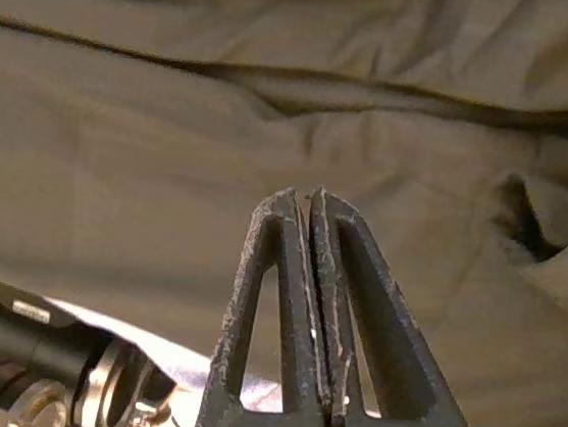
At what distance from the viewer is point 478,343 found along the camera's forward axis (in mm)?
237

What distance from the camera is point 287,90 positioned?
0.235 m

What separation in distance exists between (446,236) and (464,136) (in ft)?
0.110

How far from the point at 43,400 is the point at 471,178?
41.3 centimetres

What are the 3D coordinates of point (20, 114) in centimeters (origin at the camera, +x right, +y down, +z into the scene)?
(-10.4, -3.9, 25.8)

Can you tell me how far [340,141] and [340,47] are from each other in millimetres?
31

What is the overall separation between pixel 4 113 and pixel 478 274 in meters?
0.190

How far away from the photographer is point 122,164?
0.255 meters

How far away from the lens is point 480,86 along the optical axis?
0.212 m

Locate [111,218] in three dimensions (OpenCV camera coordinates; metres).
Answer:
(-0.070, 0.002, 0.264)

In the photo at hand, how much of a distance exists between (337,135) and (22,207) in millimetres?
137

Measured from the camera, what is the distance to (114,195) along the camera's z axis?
0.260 metres

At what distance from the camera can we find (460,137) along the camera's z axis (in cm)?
21.8

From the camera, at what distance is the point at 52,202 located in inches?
10.55

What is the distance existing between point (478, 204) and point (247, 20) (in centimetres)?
10.2

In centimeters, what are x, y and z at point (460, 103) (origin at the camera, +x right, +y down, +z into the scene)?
(5.8, -3.6, 22.2)

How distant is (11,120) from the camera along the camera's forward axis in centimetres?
25.9

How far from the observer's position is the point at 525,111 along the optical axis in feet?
0.716
